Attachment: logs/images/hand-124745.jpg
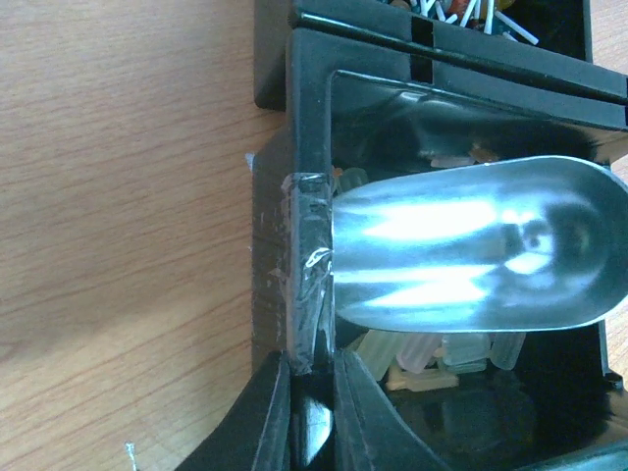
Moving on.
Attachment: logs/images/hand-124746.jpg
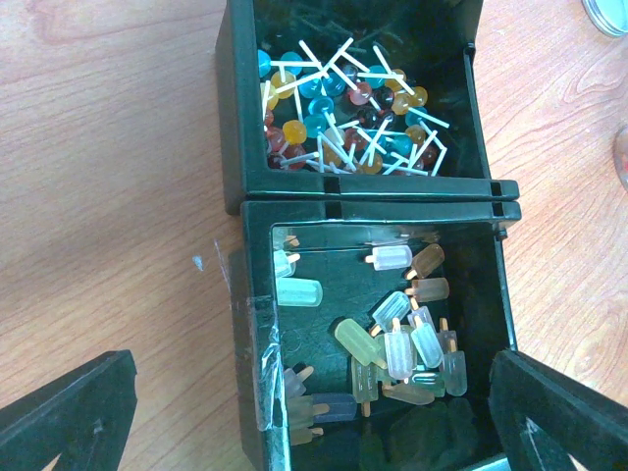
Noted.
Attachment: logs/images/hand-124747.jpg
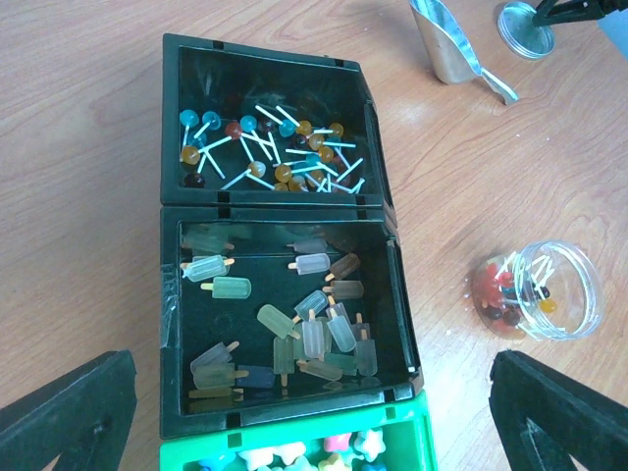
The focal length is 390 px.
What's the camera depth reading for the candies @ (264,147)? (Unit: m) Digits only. 0.326
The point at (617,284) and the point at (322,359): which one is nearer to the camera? point at (322,359)
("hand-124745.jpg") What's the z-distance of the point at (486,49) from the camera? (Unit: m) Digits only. 0.109
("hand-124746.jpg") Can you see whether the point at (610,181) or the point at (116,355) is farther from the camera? point at (610,181)
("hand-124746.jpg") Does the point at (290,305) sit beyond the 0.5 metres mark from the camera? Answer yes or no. no
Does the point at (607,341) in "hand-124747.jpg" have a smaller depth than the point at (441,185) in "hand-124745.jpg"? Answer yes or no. no
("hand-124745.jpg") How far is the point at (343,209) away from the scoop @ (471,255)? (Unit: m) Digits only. 0.049
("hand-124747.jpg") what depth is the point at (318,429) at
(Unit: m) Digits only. 0.204
